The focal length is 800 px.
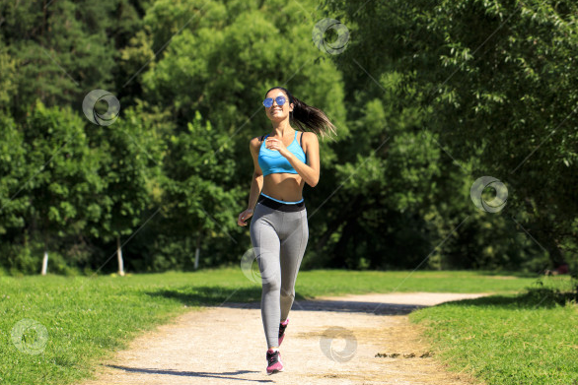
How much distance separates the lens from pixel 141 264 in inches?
1723

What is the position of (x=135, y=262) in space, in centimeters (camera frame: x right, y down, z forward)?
(-831, 380, 4341)

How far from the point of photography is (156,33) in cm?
4700

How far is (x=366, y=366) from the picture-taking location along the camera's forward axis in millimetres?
8457

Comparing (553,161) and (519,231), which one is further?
(519,231)

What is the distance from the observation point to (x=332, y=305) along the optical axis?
1718 cm

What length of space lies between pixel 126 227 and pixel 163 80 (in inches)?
430

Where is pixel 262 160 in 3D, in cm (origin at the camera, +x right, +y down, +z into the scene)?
(-24, -30, 746)

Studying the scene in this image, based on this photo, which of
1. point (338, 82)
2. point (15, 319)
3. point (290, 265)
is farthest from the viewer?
point (338, 82)

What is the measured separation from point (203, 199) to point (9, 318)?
2931 cm

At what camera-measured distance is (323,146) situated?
140 feet

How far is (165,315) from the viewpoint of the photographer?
41.4 ft

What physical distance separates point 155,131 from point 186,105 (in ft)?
26.3

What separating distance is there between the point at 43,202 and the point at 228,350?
88.8ft

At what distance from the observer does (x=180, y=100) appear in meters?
44.1

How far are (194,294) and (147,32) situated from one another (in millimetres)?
36807

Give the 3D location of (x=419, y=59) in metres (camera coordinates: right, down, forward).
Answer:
(2.59, -2.64, 15.75)

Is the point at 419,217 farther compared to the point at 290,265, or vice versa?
the point at 419,217

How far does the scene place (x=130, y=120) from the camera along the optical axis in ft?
123

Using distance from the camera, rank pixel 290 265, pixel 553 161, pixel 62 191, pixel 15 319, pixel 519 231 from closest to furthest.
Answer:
pixel 290 265
pixel 15 319
pixel 553 161
pixel 519 231
pixel 62 191

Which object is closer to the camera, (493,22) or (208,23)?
(493,22)

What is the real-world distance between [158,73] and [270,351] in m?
38.0

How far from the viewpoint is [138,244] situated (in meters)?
43.5
